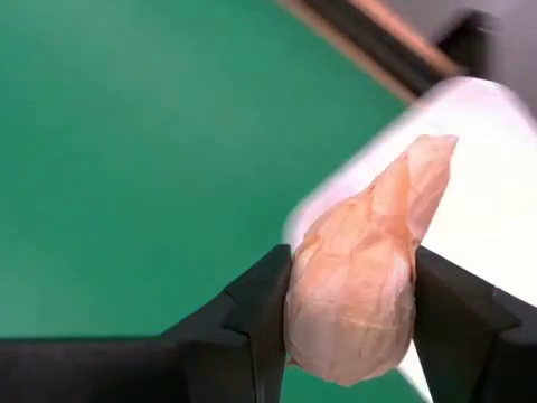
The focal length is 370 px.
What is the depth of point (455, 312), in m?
0.071
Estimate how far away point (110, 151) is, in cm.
26.3
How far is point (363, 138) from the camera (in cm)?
26.2
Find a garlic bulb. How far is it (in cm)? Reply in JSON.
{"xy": [359, 281], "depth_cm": 8.5}
